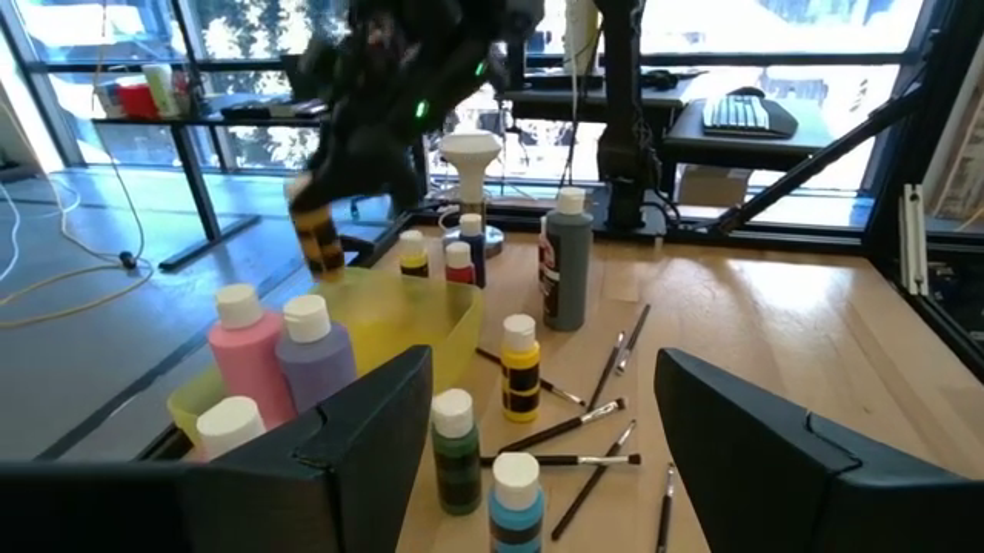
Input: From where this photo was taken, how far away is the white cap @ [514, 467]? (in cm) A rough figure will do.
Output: ~29 centimetres
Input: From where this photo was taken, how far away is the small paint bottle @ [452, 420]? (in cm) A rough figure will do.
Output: ~33 centimetres
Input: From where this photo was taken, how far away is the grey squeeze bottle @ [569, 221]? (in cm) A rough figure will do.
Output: ~52 centimetres
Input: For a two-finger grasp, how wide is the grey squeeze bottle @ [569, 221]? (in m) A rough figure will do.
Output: ~0.05 metres
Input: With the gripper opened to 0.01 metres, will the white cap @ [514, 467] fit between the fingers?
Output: no
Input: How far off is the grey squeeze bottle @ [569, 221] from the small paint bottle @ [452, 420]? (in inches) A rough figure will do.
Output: ~10 inches
